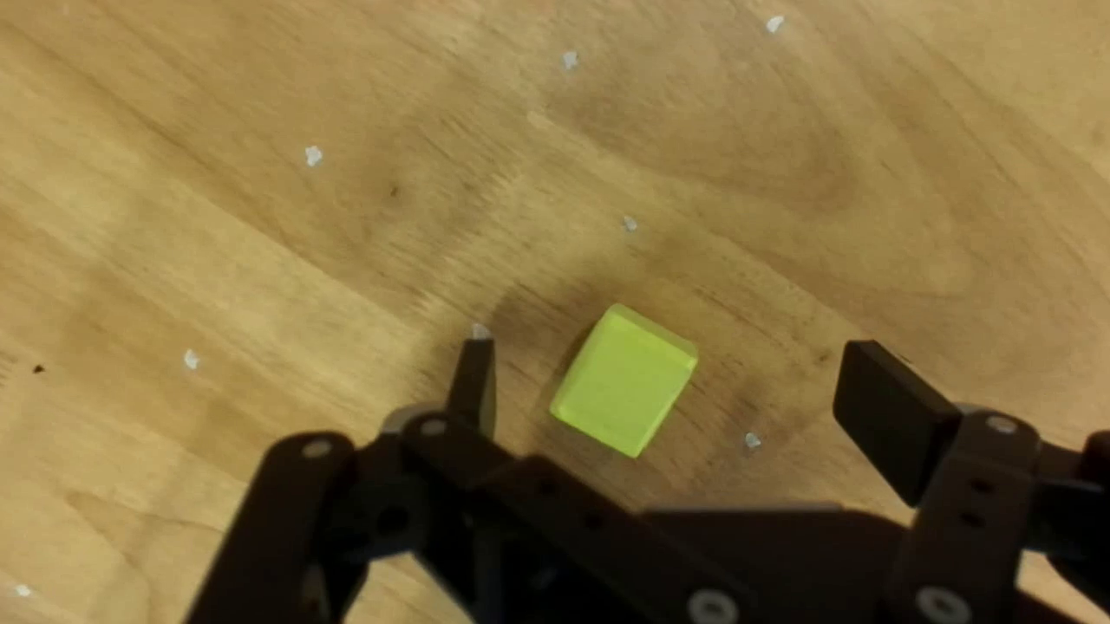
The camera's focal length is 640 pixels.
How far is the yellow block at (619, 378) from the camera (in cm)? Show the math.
Real size ≈ 3.1 cm
Endpoints: (577, 353), (671, 408)
Size in the image = sqrt((671 - 577)^2 + (408 - 353)^2) = 109 px
Depth = focal length * real size / size in the image = 640 * 3.1 / 109 = 18.2 cm
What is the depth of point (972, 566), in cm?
7.3
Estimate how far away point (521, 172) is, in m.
0.19
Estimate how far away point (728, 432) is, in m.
0.20
